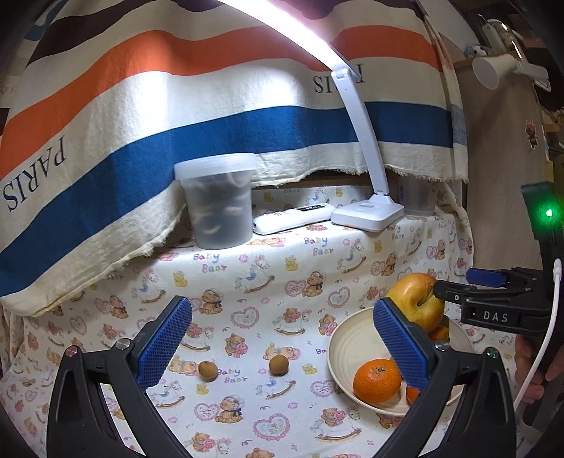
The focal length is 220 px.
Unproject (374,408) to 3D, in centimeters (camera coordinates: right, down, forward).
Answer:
(8.5, 15.8, 13.6)

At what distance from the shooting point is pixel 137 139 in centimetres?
16.8

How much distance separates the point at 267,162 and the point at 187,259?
0.548 feet

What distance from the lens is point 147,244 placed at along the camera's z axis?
200 millimetres

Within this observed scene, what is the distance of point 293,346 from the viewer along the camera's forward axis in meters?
0.27

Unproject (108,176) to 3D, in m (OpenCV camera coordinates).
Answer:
(-0.171, -0.058, 0.159)

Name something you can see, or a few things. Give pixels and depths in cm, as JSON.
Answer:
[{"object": "bench", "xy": [282, 275], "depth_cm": 26.0}]

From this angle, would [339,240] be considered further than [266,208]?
No

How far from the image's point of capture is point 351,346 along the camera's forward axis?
0.25 m

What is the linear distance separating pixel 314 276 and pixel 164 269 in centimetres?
18.6

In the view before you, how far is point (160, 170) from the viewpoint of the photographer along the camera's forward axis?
0.20 metres

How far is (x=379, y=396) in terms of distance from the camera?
0.479 feet

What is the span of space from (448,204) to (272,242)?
38.8 centimetres

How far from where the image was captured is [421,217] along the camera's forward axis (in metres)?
0.34

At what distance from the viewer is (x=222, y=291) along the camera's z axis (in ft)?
0.80

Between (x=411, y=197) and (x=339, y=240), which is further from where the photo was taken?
(x=411, y=197)

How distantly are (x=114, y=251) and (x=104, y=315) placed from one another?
0.12m

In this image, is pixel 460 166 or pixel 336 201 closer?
pixel 460 166
